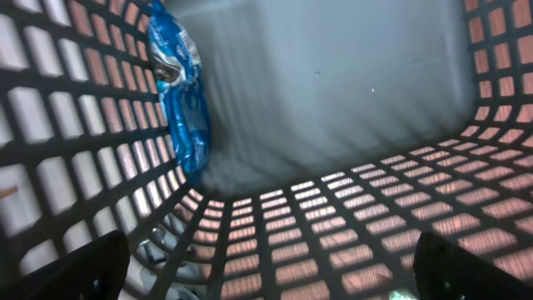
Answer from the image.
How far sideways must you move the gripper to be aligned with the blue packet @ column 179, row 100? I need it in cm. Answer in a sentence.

Taken left-right from the claw, the blue packet @ column 179, row 100 is located 8.9 centimetres to the left.

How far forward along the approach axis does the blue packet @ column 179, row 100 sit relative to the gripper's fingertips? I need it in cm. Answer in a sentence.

To be level with the blue packet @ column 179, row 100, the gripper must still advance 19.9 centimetres.

